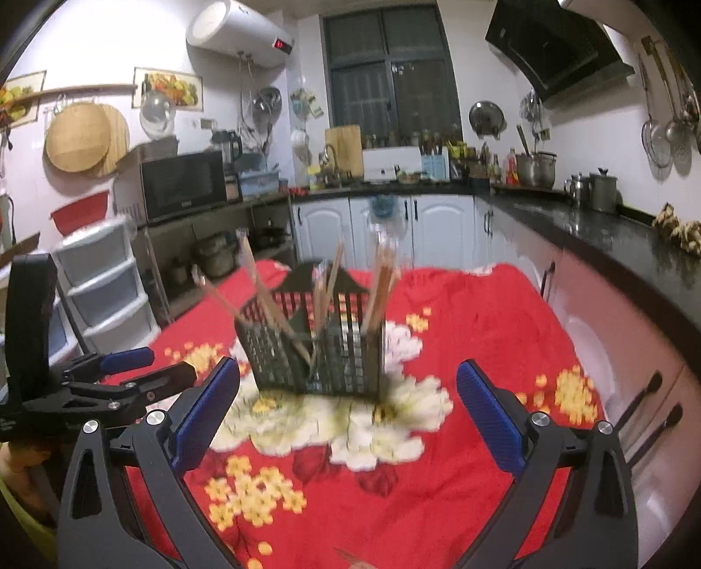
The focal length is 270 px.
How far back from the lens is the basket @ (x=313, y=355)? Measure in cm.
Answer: 29.9
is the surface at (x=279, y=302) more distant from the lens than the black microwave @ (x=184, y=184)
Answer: no
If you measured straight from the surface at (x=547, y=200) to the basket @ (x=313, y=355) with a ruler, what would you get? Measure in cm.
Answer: 108.8
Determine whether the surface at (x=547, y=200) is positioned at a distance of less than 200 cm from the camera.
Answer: yes
